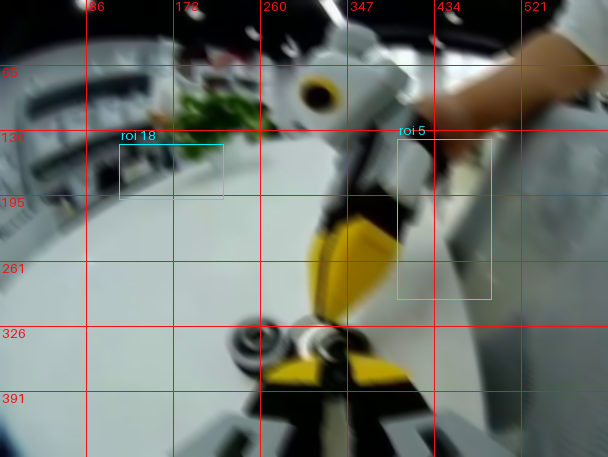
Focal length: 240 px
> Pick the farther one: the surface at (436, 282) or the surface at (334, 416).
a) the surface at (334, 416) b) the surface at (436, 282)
b)
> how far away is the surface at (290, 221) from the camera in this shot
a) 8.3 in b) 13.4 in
b)
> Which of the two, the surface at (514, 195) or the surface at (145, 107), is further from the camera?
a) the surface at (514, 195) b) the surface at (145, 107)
b)
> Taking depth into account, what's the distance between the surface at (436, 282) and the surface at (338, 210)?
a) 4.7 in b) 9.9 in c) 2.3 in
a)
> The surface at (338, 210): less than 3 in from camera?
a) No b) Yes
a)
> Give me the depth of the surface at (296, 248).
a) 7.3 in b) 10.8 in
b)
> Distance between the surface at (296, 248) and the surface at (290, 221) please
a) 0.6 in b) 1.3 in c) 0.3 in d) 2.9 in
d)
